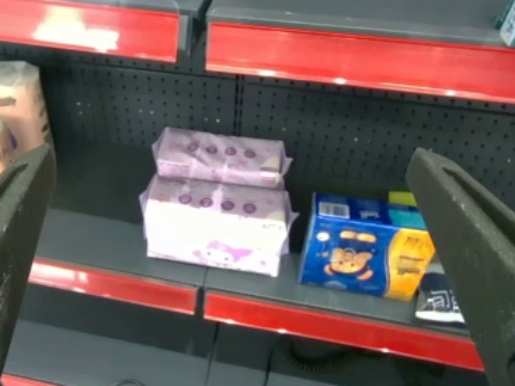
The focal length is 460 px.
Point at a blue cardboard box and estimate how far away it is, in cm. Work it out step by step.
Pixel: (361, 246)
Endpoints: (306, 236), (431, 258)
Span in pixels = √((431 − 306)² + (258 − 236)²) = 127 px
Physical span ≈ 16.3 cm
Distance from the camera = focal length × physical span / span in pixels = 460 × 16.3 / 127 = 59.0 cm
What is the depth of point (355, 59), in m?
0.38
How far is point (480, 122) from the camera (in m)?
0.71
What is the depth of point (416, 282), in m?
0.63
